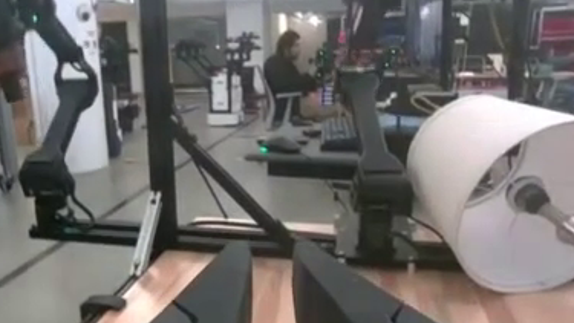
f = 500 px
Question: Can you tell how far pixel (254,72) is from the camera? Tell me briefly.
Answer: It's about 18.2 feet away.

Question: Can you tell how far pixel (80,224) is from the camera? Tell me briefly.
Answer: It's about 3.1 feet away.

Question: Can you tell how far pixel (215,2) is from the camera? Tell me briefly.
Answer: It's about 17.8 feet away.

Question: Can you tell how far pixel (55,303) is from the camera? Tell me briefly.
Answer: It's about 7.6 feet away.

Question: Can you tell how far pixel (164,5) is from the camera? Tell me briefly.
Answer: It's about 2.5 feet away.

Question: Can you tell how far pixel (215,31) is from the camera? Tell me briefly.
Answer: It's about 17.9 feet away.

